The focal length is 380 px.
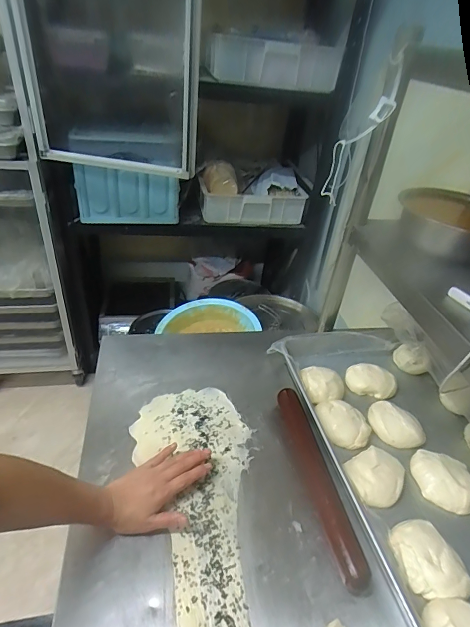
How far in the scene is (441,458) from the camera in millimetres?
641

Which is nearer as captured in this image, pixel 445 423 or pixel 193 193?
pixel 445 423

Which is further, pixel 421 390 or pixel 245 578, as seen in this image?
pixel 421 390

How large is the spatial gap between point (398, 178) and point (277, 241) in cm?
82.4

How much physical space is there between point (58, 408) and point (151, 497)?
1509mm

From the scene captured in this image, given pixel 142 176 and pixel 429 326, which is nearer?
pixel 429 326

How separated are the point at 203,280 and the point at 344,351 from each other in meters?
1.25

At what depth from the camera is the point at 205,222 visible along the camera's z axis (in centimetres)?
146.3

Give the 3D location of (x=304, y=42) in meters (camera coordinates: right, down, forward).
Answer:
(0.208, -0.810, 1.141)

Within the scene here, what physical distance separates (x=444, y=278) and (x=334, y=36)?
37.12 inches

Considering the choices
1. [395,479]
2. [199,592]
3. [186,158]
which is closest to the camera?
[199,592]

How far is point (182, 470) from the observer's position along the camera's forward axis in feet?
1.91

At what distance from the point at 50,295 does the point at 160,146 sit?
0.70 m

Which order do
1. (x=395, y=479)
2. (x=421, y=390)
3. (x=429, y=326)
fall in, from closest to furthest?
(x=395, y=479)
(x=429, y=326)
(x=421, y=390)

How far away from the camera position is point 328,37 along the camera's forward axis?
1.17 meters

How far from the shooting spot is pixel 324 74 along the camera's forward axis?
1.18m

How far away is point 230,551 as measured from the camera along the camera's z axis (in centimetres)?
52.6

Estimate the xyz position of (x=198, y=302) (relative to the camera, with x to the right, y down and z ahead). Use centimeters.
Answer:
(-13.2, -3.9, 139.5)

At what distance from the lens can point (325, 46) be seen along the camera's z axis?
1153mm

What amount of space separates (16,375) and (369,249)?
5.448ft

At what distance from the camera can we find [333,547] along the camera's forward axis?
0.54m

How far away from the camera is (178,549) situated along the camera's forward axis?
1.700ft

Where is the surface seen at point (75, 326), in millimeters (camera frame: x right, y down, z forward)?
(-795, 63, 1901)
